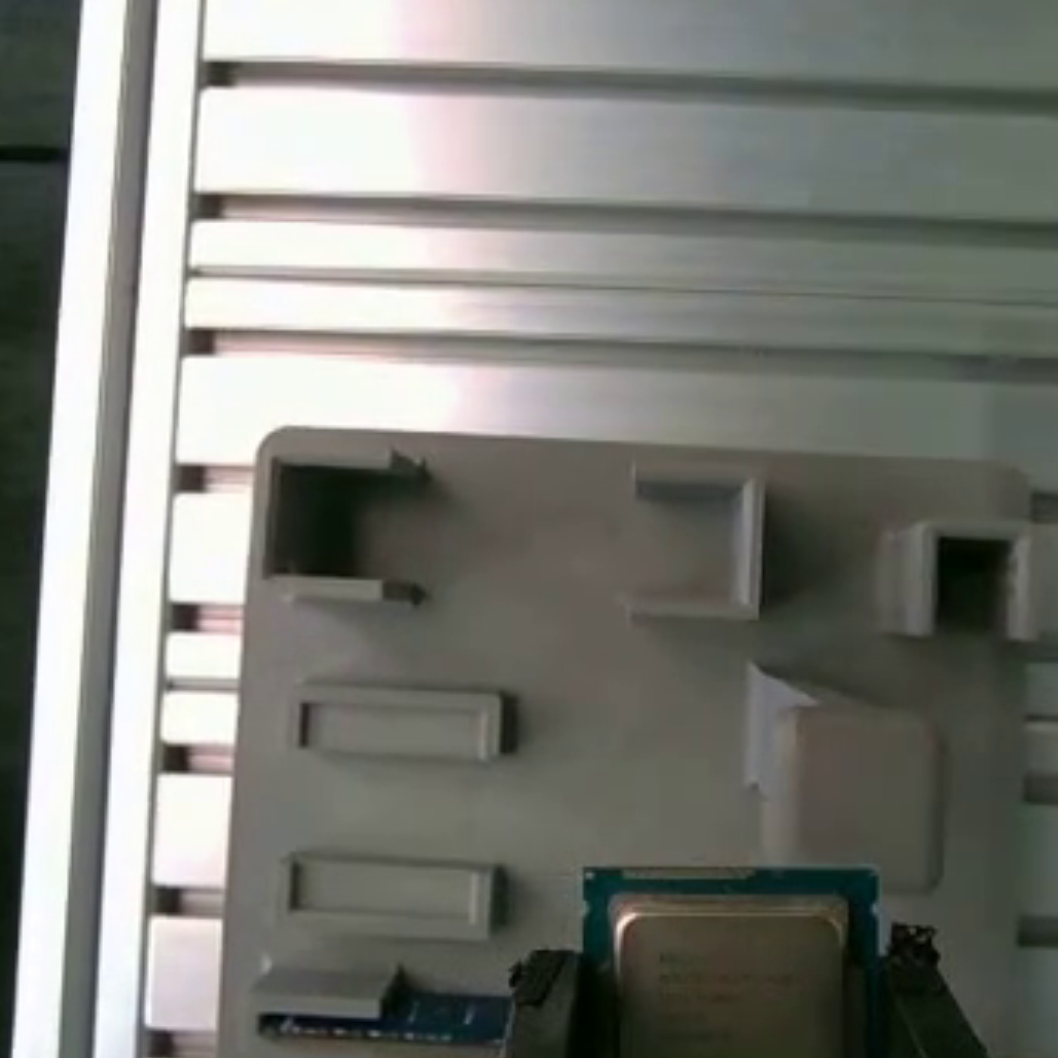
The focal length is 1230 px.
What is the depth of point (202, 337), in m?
0.358
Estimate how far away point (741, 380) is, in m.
0.352
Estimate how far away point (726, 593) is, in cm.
34.2
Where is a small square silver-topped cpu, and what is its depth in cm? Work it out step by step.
Position in the image: (732, 985)
Endpoints: (618, 1024), (843, 1024)
Apparent size = 843 - 618 = 225 px
True size ≈ 2.8 cm
Distance = focal length × true size / apparent size = 1230 × 2.8 / 225 = 15.3 cm
